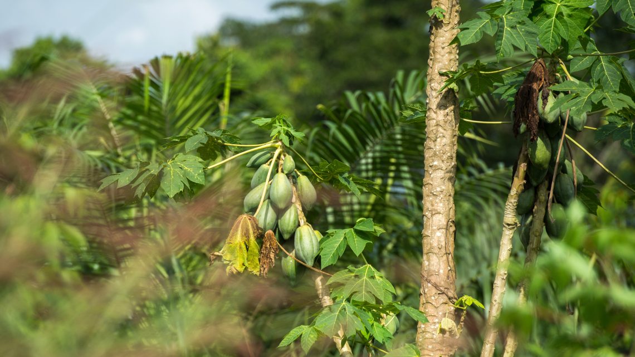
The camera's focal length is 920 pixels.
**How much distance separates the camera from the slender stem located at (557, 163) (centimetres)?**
Depth: 398.1 centimetres.

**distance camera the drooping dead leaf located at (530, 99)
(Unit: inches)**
Around 159.8 inches.

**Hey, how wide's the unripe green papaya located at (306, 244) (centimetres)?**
roughly 11.3 centimetres

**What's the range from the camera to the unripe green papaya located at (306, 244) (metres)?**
The depth is 4.242 metres.

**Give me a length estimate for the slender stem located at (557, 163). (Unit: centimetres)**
Around 54.6 centimetres long.

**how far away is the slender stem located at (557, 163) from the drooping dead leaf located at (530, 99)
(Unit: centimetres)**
About 31.2 centimetres.

